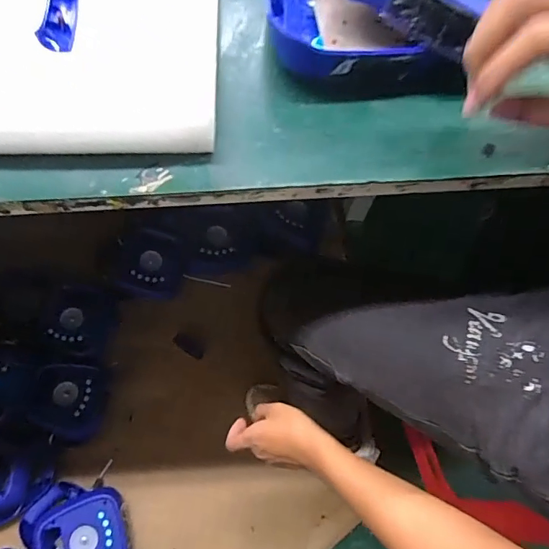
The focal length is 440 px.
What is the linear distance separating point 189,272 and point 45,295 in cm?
33.7

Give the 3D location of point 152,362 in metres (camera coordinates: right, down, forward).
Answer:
(-0.291, 0.210, 1.012)

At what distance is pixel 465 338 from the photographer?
462 millimetres

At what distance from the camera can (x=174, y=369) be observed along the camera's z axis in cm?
101.2

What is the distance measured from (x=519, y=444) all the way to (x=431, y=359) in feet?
0.354

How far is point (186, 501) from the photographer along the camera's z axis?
90.8 cm

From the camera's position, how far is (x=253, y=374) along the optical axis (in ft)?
3.373

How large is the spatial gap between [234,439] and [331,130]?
41.7cm

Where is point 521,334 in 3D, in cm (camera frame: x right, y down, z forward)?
(25.0, 6.2, 45.9)

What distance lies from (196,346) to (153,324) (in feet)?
0.387

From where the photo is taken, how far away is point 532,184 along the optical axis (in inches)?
15.53

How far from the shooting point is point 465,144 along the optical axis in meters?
0.390

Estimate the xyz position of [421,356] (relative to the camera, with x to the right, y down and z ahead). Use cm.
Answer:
(15.3, 8.7, 46.5)

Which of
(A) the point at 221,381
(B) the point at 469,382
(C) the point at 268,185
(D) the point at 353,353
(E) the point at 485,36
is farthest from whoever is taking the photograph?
(A) the point at 221,381

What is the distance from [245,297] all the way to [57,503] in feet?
2.018

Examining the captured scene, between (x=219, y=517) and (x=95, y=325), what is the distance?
0.513m

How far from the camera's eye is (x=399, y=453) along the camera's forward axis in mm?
833

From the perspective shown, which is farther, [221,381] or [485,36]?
[221,381]

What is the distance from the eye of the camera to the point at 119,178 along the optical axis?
36.2cm

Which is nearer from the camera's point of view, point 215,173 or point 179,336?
point 215,173

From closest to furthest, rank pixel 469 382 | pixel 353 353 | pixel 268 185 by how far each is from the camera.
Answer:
pixel 268 185
pixel 469 382
pixel 353 353

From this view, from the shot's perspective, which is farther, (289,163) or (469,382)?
(469,382)

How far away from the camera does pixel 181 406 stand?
98.1 centimetres
